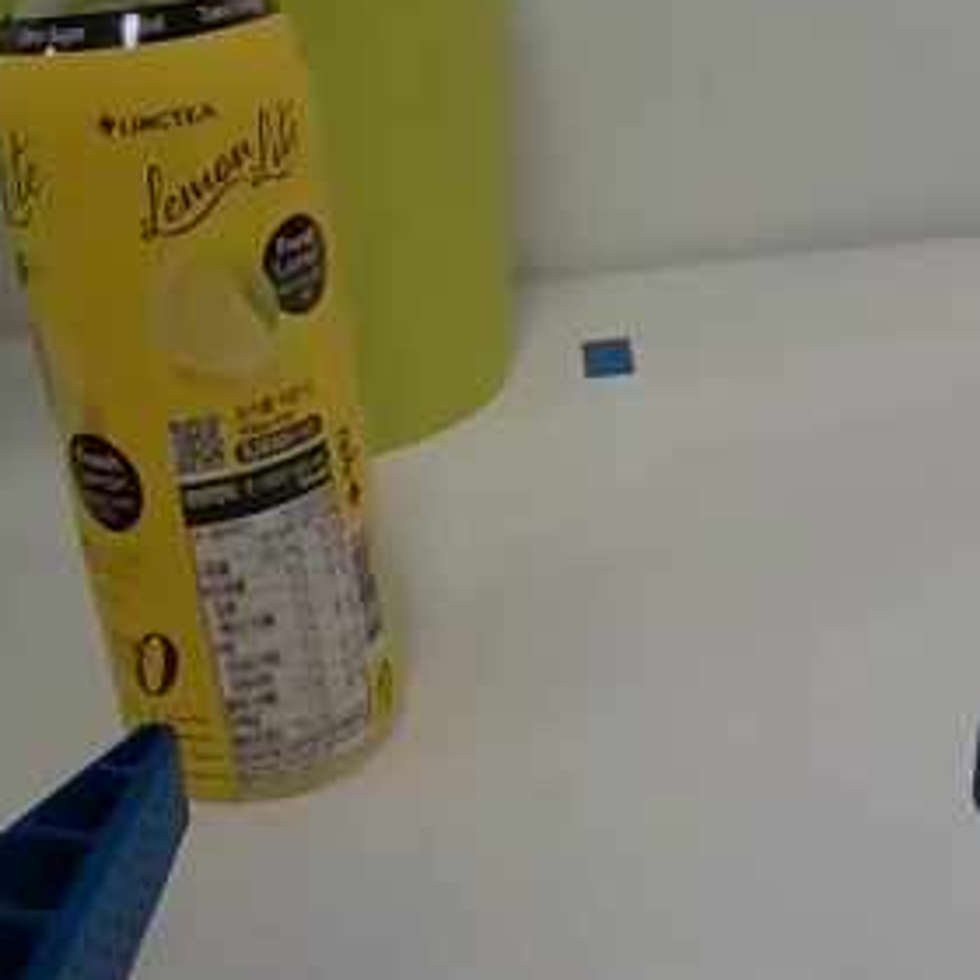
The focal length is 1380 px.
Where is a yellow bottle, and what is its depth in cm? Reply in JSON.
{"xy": [159, 166], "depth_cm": 24.7}
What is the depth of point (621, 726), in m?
0.317
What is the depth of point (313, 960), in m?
0.258
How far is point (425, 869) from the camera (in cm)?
27.8
